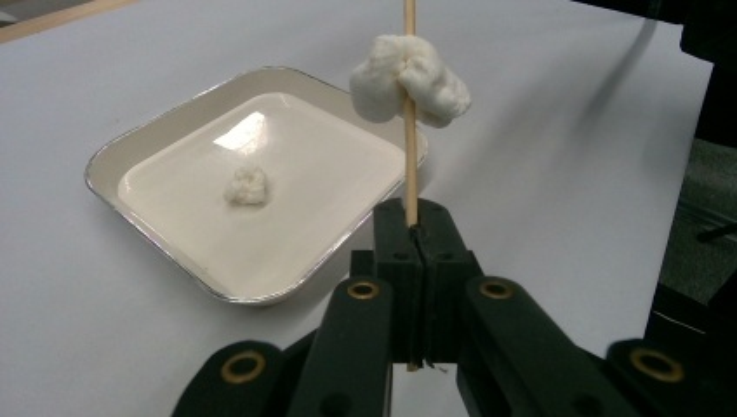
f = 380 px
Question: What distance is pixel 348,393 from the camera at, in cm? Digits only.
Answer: 4.9

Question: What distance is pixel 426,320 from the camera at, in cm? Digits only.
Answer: 8.1

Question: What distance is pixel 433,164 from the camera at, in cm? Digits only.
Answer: 23.9

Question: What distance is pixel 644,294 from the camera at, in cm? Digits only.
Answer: 18.1

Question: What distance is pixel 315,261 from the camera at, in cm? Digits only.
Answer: 18.7

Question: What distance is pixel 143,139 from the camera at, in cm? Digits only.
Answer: 22.8

